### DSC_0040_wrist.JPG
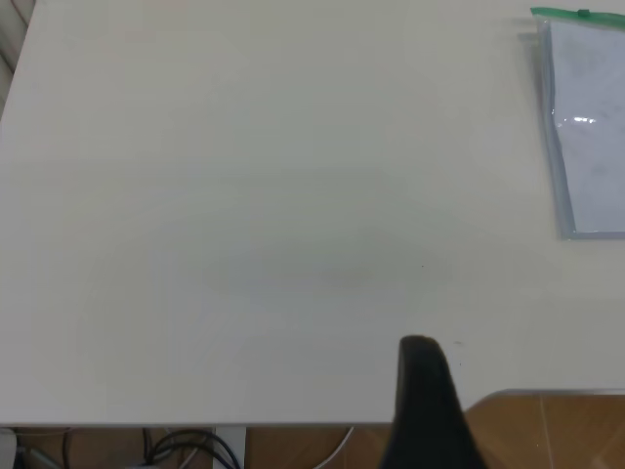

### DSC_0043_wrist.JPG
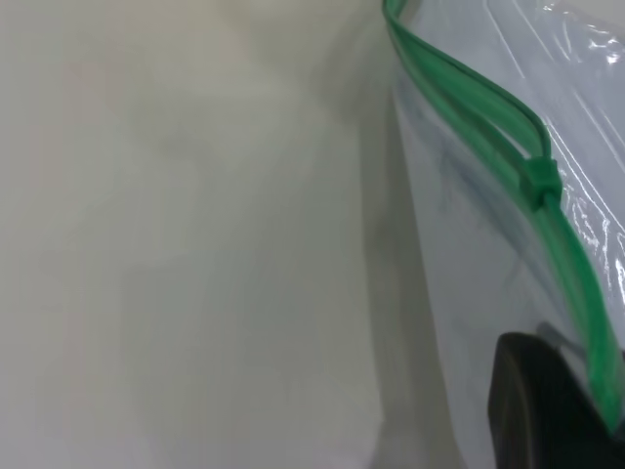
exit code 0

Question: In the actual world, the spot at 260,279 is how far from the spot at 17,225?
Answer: Roughly 131mm

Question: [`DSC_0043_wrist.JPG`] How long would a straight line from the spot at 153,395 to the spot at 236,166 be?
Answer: Roughly 125mm

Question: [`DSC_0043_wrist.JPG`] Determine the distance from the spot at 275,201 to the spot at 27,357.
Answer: Roughly 140mm

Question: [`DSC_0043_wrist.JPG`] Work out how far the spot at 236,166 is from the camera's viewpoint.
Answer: Roughly 323mm

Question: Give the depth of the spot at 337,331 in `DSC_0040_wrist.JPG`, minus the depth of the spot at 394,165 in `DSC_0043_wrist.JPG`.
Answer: 162mm

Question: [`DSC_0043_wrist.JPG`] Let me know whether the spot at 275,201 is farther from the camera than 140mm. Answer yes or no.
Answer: Yes

